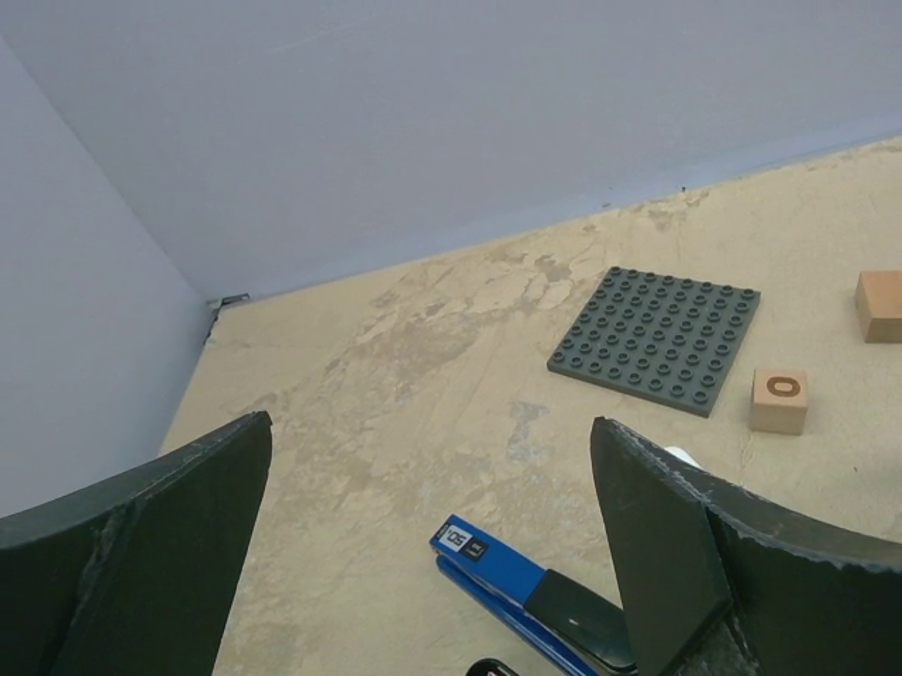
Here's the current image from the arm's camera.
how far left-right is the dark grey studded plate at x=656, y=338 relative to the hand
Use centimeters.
16.3 cm to the right
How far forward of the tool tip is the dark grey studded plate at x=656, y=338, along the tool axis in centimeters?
about 20.7 cm
